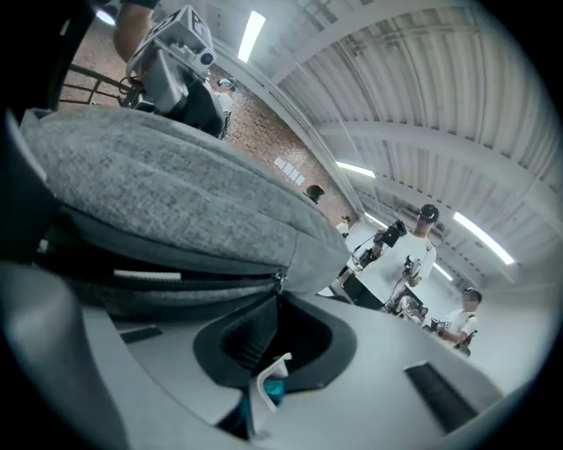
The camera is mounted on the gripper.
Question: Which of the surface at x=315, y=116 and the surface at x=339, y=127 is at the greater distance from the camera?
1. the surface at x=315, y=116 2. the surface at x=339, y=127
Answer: 1. the surface at x=315, y=116

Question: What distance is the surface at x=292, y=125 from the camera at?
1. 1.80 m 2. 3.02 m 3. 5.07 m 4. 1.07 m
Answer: 2. 3.02 m

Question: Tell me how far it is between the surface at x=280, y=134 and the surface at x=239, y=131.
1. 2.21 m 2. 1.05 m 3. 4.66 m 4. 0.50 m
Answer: 2. 1.05 m

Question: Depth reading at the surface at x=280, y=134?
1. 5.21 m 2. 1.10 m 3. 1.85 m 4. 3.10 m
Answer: 4. 3.10 m

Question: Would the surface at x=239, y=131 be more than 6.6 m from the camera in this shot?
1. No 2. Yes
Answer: 1. No

